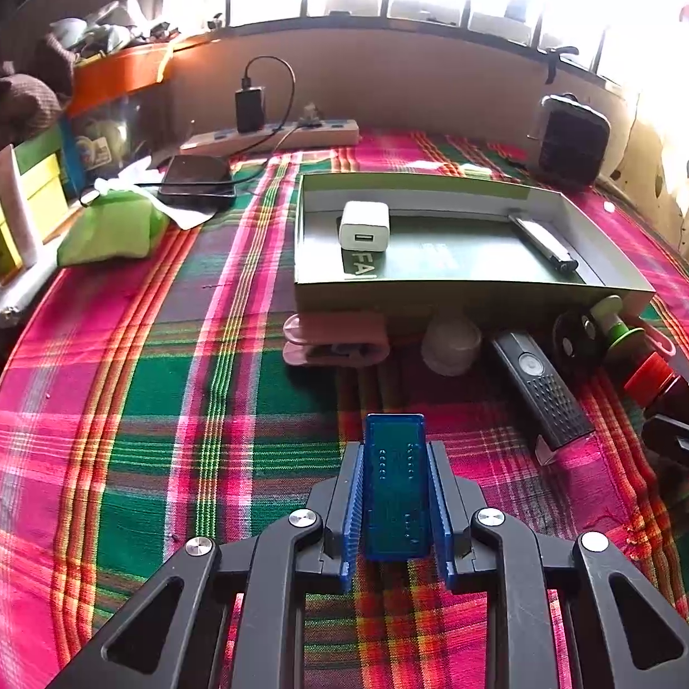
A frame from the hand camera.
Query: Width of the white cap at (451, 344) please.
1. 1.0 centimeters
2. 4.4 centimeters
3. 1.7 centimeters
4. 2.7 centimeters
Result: 4.
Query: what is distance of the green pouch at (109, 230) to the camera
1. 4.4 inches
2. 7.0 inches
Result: 2.
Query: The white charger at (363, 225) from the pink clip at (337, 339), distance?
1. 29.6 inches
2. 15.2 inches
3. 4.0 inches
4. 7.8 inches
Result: 3.
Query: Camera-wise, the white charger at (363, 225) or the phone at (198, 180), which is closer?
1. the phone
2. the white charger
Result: 2.
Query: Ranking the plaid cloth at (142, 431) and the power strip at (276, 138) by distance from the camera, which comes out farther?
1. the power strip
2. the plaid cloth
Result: 1.
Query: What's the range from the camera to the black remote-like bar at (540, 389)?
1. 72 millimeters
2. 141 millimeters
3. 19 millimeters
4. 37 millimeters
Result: 2.
